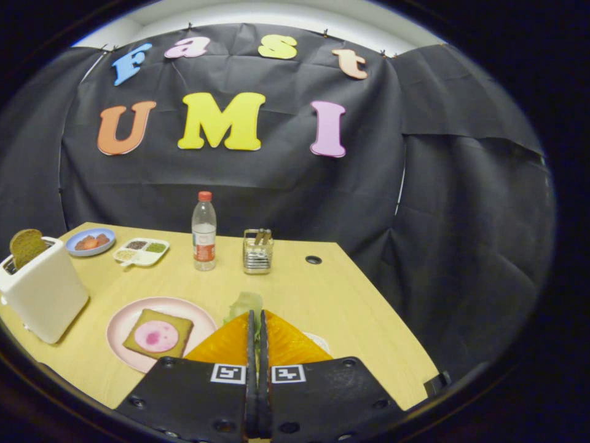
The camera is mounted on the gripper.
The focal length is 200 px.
Is the separation between the bottle at x=203, y=230 and the camera under 60 centimeters? Answer yes or no.
Yes.

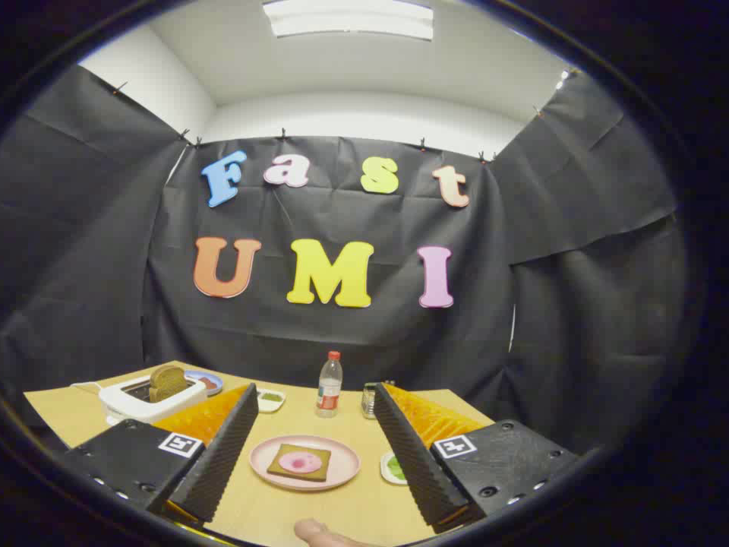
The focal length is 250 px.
Is the separation between the brown bread slice at x=168, y=382 and the camera under 20 centimeters? Answer yes or no.
No.

